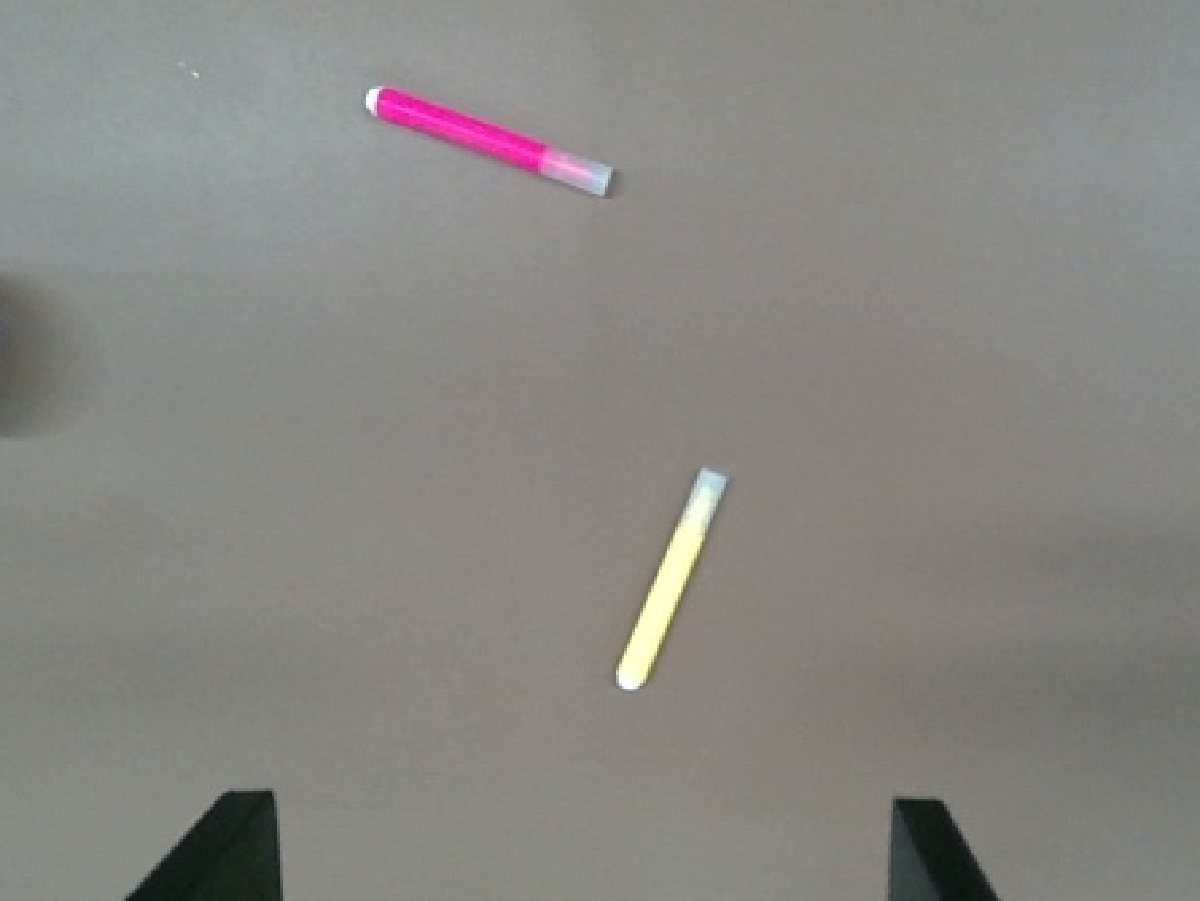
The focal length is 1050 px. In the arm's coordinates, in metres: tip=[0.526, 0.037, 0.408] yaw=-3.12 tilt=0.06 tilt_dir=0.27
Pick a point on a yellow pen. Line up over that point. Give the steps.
Yellow pen: at (673, 579)
Going straight down, the gripper lands at: (681, 455)
Error right in the image ≈ -0.004 m
Error up in the image ≈ -0.069 m
Image right, in the arm's axes = (cos(yaw), sin(yaw)) = (cos(-3.12), sin(-3.12)) = (-1.000, -0.022)
Image up, in the arm's axes = (-sin(yaw), cos(yaw)) = (0.022, -1.000)
Move = error right * image right + error up * image up = -0.004 * (-1.000, -0.022) + (-0.069) * (0.022, -1.000) = (0.002, 0.069) m
Goal = tip + move = (0.526, 0.037) + (0.002, 0.069) = (0.528, 0.106) m
Length of the move = sqrt(0.002^2 + 0.069^2) = 0.069 m
Lined up already (within 0.02 m)? 0.069 >= 0.02, so no
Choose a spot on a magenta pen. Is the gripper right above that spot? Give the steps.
Magenta pen: at (493, 141)
Going straight down, the gripper lands at: (681, 455)
Error right in the image ≈ -0.095 m
Error up in the image ≈ 0.168 m
Image right, in the arm's axes = (cos(yaw), sin(yaw)) = (cos(-3.12), sin(-3.12)) = (-1.000, -0.022)
Image up, in the arm's axes = (-sin(yaw), cos(yaw)) = (0.022, -1.000)
Move = error right * image right + error up * image up = -0.095 * (-1.000, -0.022) + 0.168 * (0.022, -1.000) = (0.099, -0.166) m
Goal = tip + move = (0.526, 0.037) + (0.099, -0.166) = (0.625, -0.129) m
Length of the move = sqrt(0.099^2 + (-0.166)^2) = 0.193 m
Lined up (within 0.02 m)? 0.193 >= 0.02, so no
